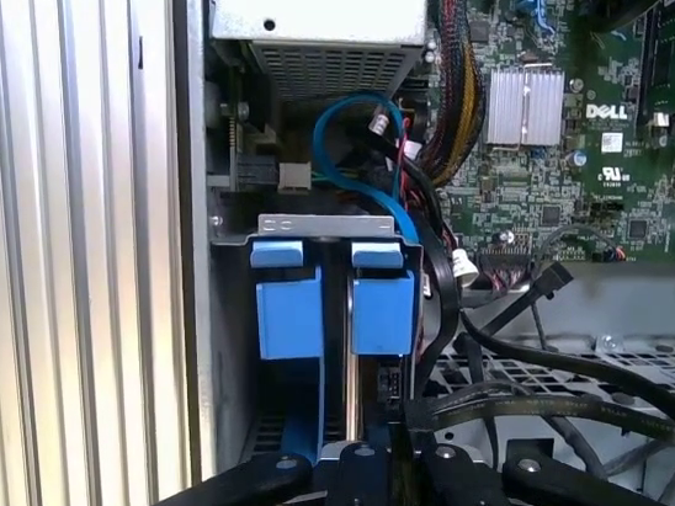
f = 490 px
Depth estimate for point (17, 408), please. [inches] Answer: It's about 12.6 inches away.
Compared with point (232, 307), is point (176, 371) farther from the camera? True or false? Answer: True.
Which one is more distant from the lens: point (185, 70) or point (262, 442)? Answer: Point (262, 442) sits farther back.
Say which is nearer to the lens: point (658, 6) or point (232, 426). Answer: Closer: point (232, 426)
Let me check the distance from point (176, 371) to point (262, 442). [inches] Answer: Estimated: 4.2 inches.
